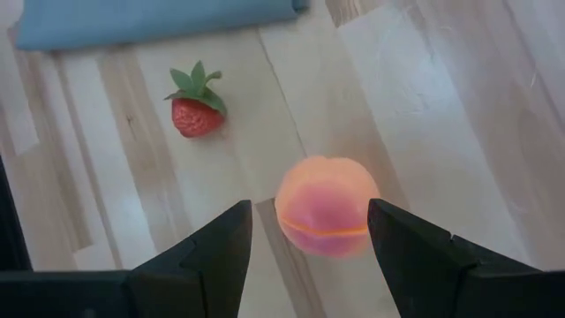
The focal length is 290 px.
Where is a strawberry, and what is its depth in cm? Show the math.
Position in the image: (199, 109)
Endpoints: (191, 73), (200, 136)
Size in the image = √((200 − 191)² + (136 − 73)²) = 64 px
Real size ≈ 3.8 cm
Distance from the camera = focal length × real size ÷ size in the image = 290 × 3.8 ÷ 64 = 17.2 cm
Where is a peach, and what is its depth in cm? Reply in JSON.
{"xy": [328, 189], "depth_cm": 13.0}
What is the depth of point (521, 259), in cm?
14.2
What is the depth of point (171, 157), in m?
0.206
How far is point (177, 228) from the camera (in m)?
0.206
